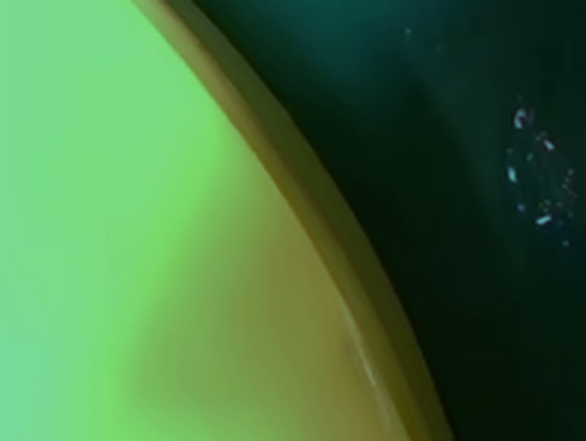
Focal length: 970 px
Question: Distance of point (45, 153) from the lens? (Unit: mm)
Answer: 112

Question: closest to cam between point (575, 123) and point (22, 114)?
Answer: point (575, 123)

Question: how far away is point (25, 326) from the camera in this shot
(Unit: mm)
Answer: 119

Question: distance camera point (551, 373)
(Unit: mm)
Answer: 93

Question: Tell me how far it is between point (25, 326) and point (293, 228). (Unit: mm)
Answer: 38

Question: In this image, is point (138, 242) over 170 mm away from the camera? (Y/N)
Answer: N

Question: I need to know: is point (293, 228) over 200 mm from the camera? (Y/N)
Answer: N

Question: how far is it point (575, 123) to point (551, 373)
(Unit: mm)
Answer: 25

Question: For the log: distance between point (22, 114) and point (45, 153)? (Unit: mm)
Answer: 5

